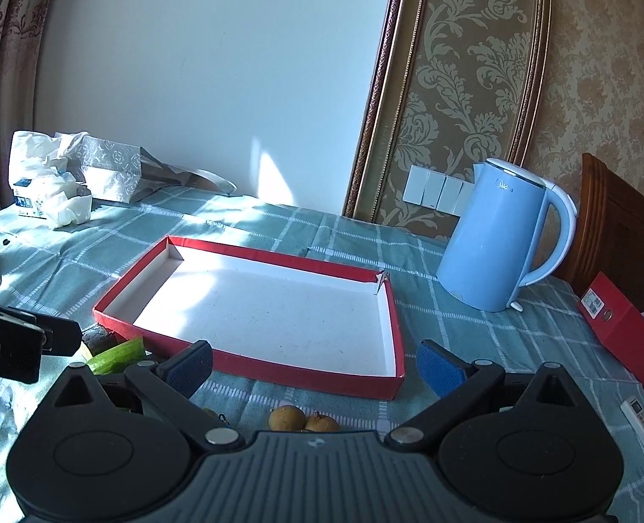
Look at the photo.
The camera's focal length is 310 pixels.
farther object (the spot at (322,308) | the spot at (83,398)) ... the spot at (322,308)
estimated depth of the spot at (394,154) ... 26.9 inches
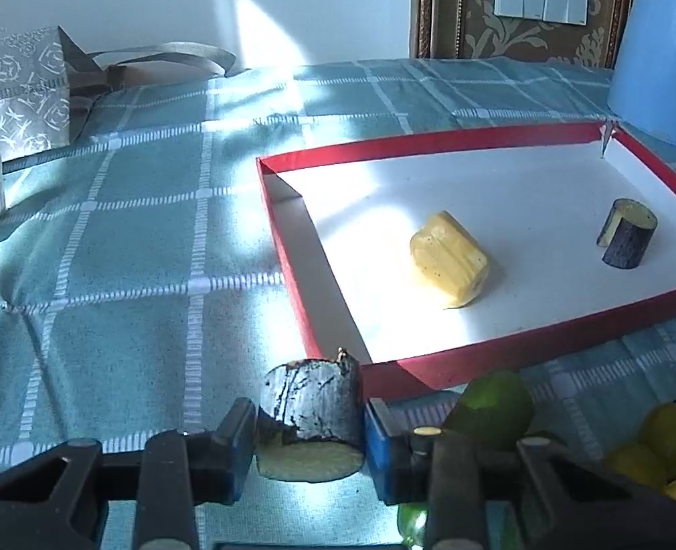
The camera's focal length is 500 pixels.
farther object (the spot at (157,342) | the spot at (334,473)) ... the spot at (157,342)
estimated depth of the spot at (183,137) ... 16.6 inches
